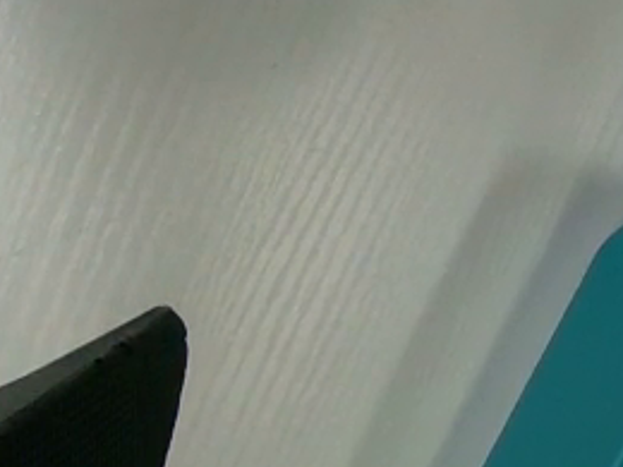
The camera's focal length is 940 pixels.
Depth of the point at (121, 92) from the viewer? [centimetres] Roughly 23.2 cm from the viewpoint.
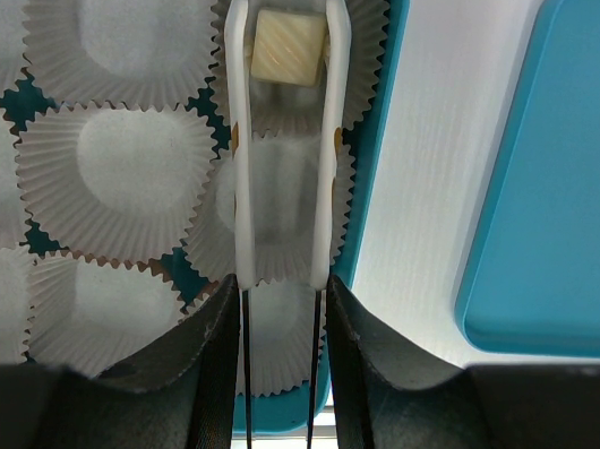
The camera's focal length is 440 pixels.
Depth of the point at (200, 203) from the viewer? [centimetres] Roughly 17.0 cm from the viewpoint.
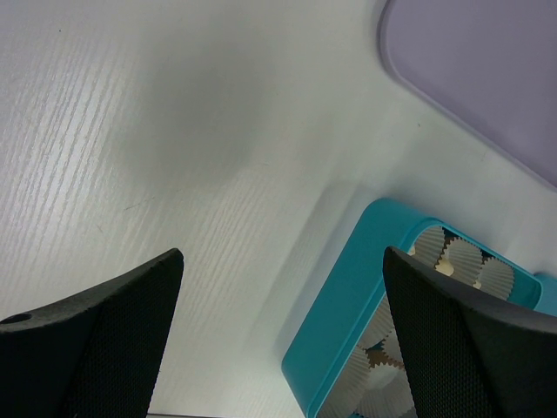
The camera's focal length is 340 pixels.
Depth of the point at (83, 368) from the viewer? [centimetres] Roughly 7.8 cm from the viewpoint.
